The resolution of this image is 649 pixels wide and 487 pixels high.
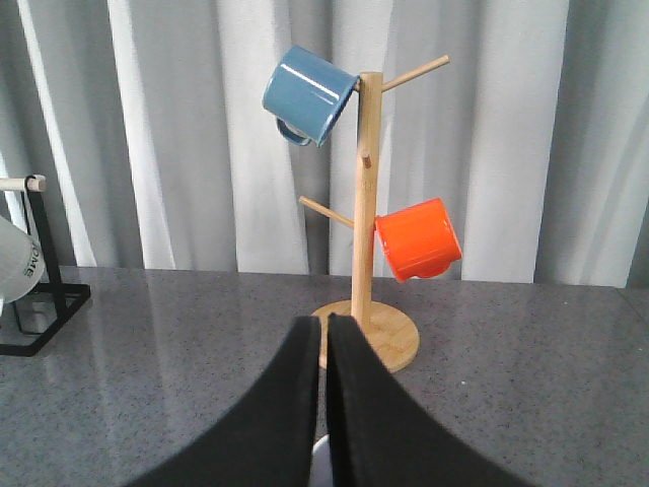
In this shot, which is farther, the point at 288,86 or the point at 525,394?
the point at 525,394

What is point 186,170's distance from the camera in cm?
67.6

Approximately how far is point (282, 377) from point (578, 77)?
61.6 cm

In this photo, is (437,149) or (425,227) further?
(437,149)

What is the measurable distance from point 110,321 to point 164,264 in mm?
133

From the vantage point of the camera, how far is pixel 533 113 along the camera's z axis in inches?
22.83

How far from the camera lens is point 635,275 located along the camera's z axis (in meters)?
0.683

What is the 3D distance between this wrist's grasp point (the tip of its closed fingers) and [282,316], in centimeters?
49.8

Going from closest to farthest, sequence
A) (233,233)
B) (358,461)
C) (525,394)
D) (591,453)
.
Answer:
(358,461) < (591,453) < (525,394) < (233,233)

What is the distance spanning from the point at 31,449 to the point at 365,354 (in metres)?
0.441

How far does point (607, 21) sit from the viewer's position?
55.0 centimetres

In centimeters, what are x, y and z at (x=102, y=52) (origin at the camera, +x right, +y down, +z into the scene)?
(-27.3, -22.5, 63.1)

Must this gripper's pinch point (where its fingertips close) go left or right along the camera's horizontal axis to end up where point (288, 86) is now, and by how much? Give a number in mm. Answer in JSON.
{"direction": "left", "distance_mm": 32}

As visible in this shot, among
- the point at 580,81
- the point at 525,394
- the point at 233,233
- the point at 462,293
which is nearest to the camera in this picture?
the point at 525,394

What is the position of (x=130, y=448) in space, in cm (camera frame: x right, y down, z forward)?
(-16.1, 18.3, 42.5)

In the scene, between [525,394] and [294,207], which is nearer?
[525,394]

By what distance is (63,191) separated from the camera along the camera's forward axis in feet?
2.230

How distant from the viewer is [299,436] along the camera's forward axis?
0.250ft

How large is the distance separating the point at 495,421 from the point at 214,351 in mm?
290

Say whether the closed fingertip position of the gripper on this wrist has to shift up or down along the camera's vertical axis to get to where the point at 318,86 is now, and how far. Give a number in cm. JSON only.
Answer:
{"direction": "up", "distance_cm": 15.9}

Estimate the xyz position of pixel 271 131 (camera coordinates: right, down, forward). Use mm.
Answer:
(-63, -127, 634)

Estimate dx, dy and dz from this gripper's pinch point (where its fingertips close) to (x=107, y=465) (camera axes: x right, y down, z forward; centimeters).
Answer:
(-17.6, 15.7, 29.3)

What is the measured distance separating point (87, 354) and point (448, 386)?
378 mm

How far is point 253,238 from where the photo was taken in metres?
0.698

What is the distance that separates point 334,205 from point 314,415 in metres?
0.581

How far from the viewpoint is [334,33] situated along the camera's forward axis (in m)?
0.605

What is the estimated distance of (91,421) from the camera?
0.452m
